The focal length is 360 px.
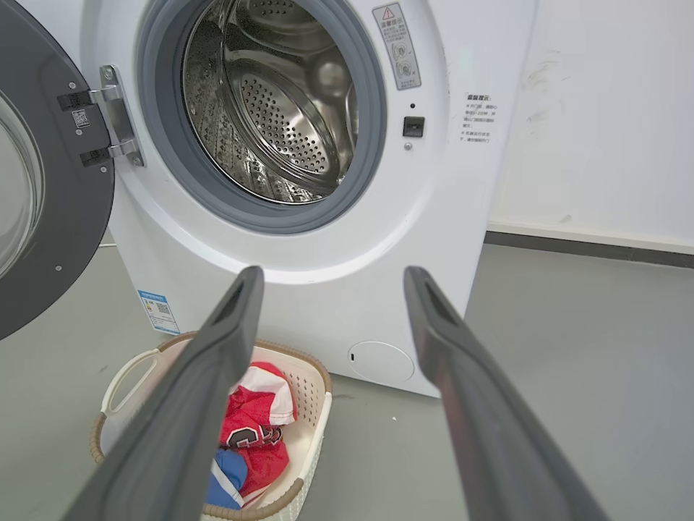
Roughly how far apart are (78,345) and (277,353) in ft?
1.75

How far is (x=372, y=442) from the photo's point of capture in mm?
599

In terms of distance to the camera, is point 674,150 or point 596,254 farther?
point 596,254

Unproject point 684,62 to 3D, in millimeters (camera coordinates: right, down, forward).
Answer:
(724, -423, 755)

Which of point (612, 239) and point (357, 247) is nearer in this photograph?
point (357, 247)

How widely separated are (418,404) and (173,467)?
663 millimetres

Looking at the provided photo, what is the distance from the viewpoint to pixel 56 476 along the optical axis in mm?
533

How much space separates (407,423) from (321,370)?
21.2 centimetres

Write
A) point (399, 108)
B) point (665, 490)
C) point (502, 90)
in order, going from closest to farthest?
1. point (502, 90)
2. point (399, 108)
3. point (665, 490)

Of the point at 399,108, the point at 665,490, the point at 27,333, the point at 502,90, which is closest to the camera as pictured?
the point at 502,90

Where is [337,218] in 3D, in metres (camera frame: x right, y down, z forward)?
(-0.015, -0.059, 0.500)

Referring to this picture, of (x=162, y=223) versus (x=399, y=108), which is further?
(x=162, y=223)

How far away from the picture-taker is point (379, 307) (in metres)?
0.55

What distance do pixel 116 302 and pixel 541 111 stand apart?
1.16 metres

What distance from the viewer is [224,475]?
455mm

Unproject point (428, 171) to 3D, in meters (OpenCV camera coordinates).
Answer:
(0.095, -0.105, 0.424)

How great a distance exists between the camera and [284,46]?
2.391 feet

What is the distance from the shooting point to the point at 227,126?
0.81 metres

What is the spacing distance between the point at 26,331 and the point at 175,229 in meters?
0.58

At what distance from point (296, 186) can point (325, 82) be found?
0.773 ft

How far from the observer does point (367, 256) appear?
50.6 centimetres

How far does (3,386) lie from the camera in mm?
670

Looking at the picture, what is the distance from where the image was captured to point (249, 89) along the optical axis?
0.80 meters
